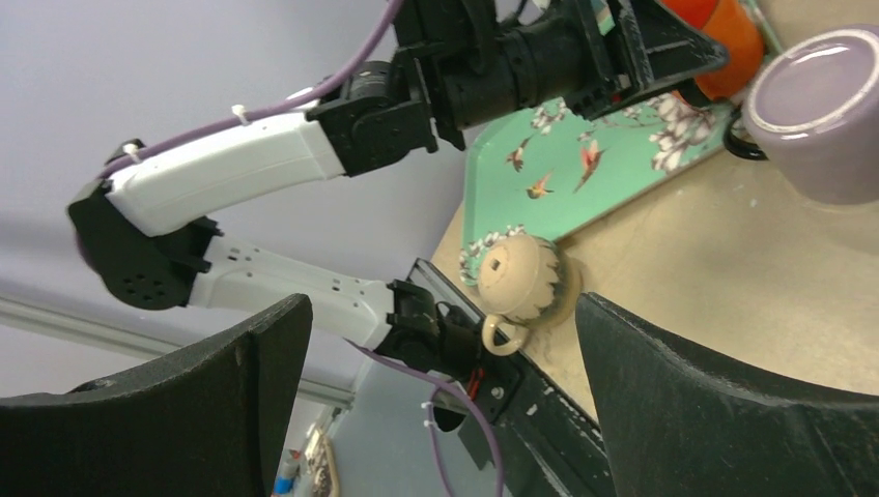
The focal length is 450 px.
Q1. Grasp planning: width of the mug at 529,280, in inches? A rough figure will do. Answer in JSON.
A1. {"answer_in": 4}

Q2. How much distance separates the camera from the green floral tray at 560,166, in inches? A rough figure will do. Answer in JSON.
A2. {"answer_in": 23}

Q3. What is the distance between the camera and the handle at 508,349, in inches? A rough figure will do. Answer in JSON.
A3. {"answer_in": 20}

